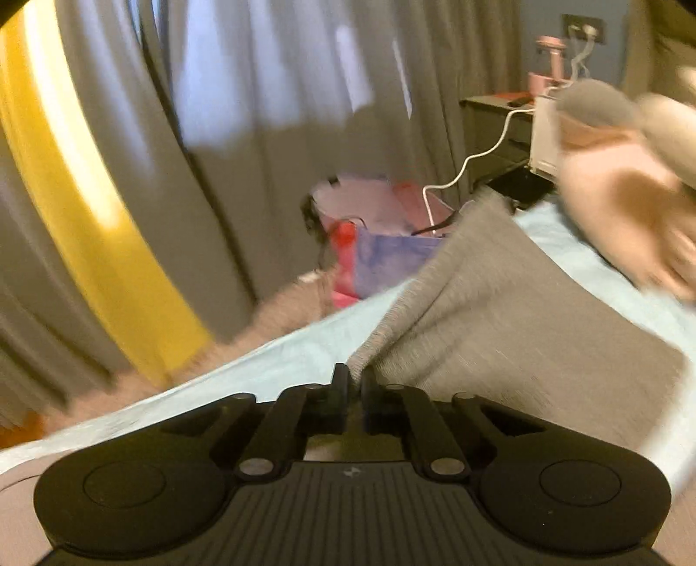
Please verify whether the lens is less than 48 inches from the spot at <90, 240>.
Yes

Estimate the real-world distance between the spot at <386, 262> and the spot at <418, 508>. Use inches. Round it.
It comes to 28 inches.

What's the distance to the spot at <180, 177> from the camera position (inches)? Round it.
It's about 26 inches away.

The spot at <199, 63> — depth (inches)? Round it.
Roughly 22 inches.

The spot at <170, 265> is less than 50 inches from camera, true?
Yes

